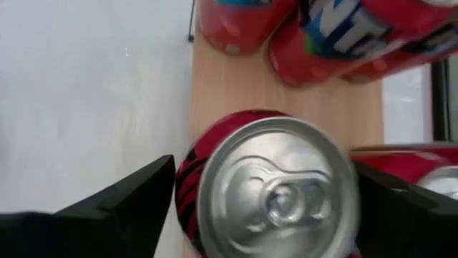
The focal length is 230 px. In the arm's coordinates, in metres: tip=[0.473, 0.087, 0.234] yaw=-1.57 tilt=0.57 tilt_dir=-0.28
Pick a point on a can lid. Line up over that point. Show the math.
Can lid: pixel (275, 190)
Spot straight below the gripper: (252, 168)
Gap right in the picture ~ -0.002 m
Gap up in the picture ~ -0.008 m
Picture right, in the arm's axes = (cos(yaw), sin(yaw)) = (cos(-1.57), sin(-1.57)) = (0.001, -1.000)
Picture up, in the arm's axes = (-sin(yaw), cos(yaw)) = (1.000, 0.001)
Move = gap right * picture right + gap up * picture up = -0.002 * (0.001, -1.000) + (-0.008) * (1.000, 0.001) = (-0.008, 0.002) m
Target = tip + move = (0.473, 0.087) + (-0.008, 0.002) = (0.465, 0.089) m
Length of the move = sqrt((-0.008)**2 + 0.002**2) = 0.008 m
Lined up already (within 0.02 m)? 0.008 < 0.02, so yes
